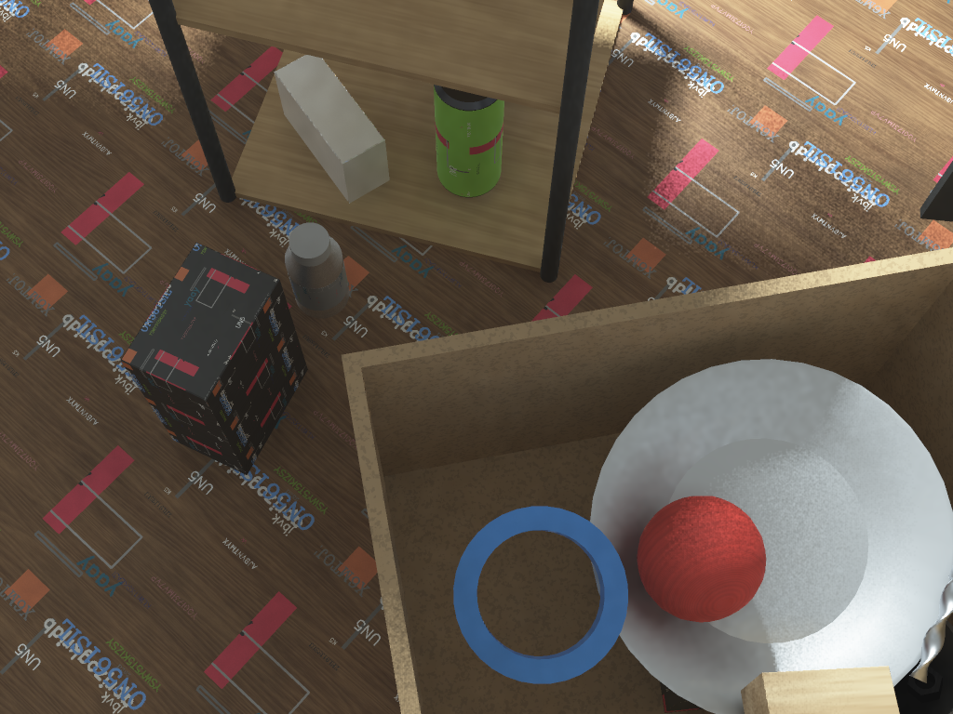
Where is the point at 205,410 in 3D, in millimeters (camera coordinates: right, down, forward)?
(-178, 35, 816)

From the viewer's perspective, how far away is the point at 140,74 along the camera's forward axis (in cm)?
107.9

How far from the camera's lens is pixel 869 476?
2.584ft

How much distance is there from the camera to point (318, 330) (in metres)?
0.986

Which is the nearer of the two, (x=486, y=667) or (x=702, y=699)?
(x=702, y=699)

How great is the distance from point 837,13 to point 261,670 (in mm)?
747

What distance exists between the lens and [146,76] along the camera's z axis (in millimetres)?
1078

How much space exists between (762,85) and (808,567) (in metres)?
0.476

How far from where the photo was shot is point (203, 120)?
0.920m

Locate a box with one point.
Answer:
(219, 357)

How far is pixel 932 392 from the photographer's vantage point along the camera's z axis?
0.849 meters

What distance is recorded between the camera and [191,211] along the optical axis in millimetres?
1027

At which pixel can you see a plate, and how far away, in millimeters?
(812, 511), 789 millimeters

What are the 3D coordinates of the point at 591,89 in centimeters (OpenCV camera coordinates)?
(9.9, -23.0, 106.8)

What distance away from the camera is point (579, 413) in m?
0.890

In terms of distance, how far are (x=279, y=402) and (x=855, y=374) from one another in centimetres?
43.4

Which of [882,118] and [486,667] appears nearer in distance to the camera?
[486,667]

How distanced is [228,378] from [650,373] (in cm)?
28.2

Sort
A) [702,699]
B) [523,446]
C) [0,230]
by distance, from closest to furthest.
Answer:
[702,699] → [523,446] → [0,230]
